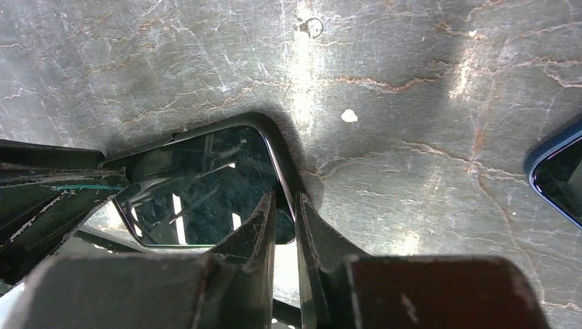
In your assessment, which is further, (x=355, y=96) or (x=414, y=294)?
(x=355, y=96)

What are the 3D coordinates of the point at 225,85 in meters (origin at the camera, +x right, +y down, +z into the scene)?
(-0.033, -0.041, 0.152)

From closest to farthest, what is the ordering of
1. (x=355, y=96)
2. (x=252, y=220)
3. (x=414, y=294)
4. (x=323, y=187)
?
(x=414, y=294) → (x=252, y=220) → (x=355, y=96) → (x=323, y=187)

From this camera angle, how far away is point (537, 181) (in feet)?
0.368

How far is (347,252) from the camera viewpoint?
0.248 ft

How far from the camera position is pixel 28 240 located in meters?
0.161

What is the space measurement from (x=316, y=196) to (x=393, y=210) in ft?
0.134

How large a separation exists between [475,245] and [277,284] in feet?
0.425

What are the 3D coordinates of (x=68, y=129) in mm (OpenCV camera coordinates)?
(-166, -27, 219)

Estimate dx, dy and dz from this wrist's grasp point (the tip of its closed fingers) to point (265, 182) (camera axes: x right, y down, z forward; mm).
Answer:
(-10, -8, 6)

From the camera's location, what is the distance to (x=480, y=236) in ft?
0.452

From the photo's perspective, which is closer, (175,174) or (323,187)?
(323,187)

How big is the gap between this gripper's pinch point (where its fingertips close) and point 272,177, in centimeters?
1.4

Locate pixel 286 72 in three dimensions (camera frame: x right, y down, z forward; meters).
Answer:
(-0.001, -0.043, 0.137)

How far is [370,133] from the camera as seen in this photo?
13.5cm

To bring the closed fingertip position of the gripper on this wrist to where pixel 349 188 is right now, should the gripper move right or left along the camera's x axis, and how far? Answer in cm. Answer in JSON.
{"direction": "right", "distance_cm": 3.3}

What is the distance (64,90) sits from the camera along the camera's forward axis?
0.657 feet

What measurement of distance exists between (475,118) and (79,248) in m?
0.360

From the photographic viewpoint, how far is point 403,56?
11.6 cm

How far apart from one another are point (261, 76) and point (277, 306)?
0.565ft

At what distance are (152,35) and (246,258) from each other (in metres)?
0.138

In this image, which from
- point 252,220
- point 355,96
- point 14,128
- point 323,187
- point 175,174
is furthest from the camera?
point 14,128

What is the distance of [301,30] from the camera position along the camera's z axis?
126 mm

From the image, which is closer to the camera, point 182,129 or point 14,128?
point 182,129

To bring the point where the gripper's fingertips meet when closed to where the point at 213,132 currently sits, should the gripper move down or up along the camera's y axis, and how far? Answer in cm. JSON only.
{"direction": "up", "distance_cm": 3.5}

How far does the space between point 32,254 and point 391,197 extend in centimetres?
19.7

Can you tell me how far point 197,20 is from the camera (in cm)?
14.1
